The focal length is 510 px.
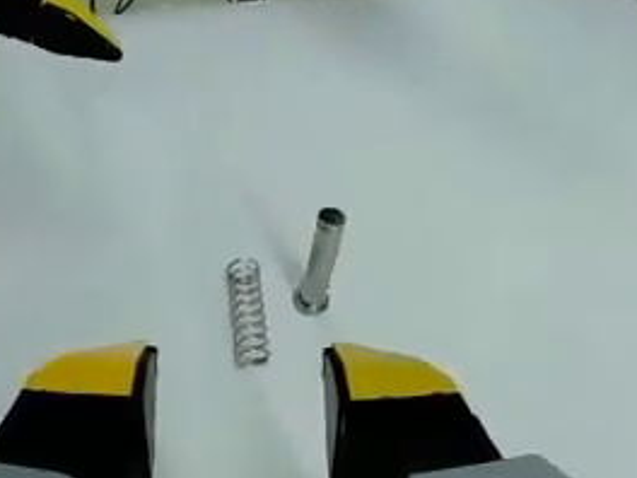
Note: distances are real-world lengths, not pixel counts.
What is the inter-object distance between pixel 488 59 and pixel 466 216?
305mm

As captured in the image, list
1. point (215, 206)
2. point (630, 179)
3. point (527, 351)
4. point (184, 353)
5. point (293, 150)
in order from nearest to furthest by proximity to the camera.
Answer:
1. point (184, 353)
2. point (527, 351)
3. point (215, 206)
4. point (293, 150)
5. point (630, 179)

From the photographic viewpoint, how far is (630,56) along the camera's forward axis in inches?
27.61

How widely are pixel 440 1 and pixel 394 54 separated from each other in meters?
0.259

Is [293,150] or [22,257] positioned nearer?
[22,257]

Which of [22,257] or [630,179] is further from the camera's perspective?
[630,179]

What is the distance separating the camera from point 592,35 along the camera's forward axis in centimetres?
73.2

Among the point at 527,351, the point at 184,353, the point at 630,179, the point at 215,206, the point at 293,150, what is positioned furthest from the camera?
the point at 630,179

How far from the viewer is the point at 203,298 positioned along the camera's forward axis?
0.813 feet

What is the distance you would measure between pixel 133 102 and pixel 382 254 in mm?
224

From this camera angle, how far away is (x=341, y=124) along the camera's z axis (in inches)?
15.38

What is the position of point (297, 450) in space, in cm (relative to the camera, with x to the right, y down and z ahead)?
(-0.5, 8.8, 20.0)

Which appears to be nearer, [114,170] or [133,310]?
[133,310]

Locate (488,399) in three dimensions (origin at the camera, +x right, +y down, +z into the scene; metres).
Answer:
(0.084, 0.079, 0.231)

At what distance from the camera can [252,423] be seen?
20.5 cm

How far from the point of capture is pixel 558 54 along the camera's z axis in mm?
617

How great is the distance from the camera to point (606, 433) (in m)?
0.220

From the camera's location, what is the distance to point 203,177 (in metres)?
0.316

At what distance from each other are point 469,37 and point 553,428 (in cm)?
50.9

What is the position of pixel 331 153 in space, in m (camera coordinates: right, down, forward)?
(0.010, -0.060, 0.360)

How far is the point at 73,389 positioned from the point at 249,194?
23.3cm

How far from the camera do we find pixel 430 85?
1.554ft
